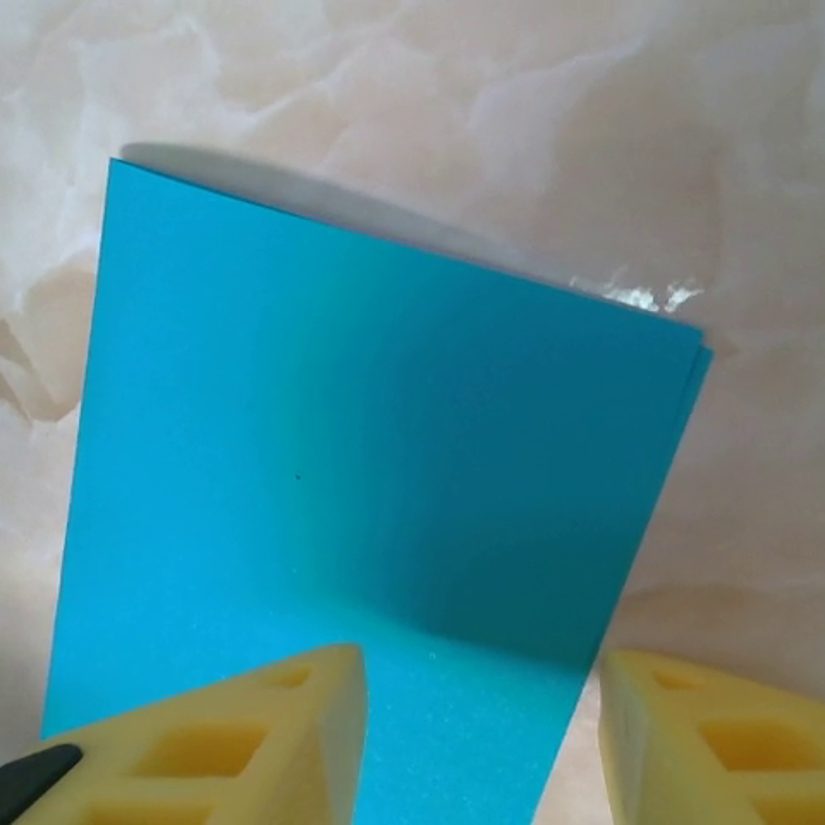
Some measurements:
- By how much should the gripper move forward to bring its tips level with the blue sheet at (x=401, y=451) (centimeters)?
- 1.6 cm
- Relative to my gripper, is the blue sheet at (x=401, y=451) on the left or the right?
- Left
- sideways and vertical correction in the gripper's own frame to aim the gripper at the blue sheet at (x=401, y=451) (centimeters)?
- 1.2 cm to the left, 2.7 cm up
